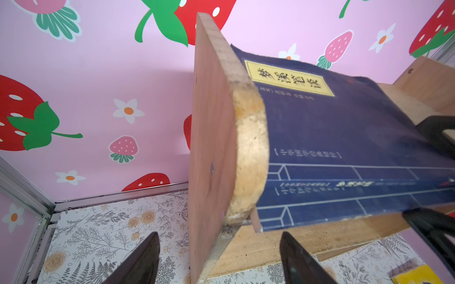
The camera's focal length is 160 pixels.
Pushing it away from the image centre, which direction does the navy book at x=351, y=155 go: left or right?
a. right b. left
a. right
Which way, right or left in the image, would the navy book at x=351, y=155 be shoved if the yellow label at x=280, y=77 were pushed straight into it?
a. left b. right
b. right
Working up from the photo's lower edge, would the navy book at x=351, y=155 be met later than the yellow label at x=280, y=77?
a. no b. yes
a. no
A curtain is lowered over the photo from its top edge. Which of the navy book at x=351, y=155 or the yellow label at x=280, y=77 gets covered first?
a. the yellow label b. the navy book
a. the yellow label
